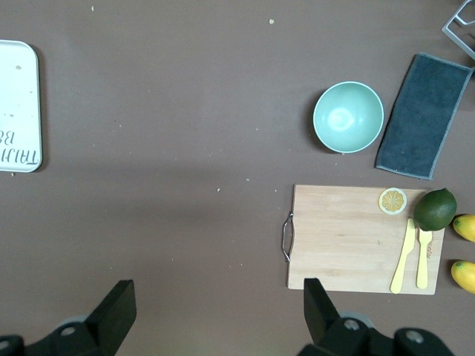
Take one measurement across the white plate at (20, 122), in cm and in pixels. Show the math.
Real size ~ 26.5 cm
Edge pixels: (21, 42), (21, 171)
Size in pixels = 171 - 42 = 129 px
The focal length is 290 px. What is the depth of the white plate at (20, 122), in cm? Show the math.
Distance = focal length * real size / size in pixels = 290 * 26.5 / 129 = 59.6 cm
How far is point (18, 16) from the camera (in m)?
0.574
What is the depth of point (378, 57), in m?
0.572
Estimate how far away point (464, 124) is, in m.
0.589
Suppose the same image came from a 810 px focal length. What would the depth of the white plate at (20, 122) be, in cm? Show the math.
Distance = focal length * real size / size in pixels = 810 * 26.5 / 129 = 166.4 cm
